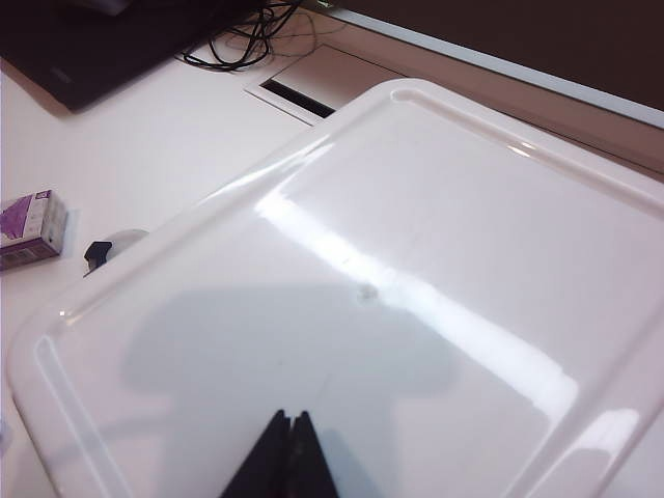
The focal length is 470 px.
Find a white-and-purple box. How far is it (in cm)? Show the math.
Location: (33, 220)
Edge pixels: (21, 198), (38, 260)
Span in pixels = sqrt((38 - 21)^2 + (260 - 198)^2) = 64 px
Real span ≈ 5.4 cm
Distance from the camera = focal length * real span / span in pixels = 470 * 5.4 / 64 = 39.7 cm
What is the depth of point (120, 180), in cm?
42.0
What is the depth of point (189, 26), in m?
0.548
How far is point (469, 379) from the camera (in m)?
0.137
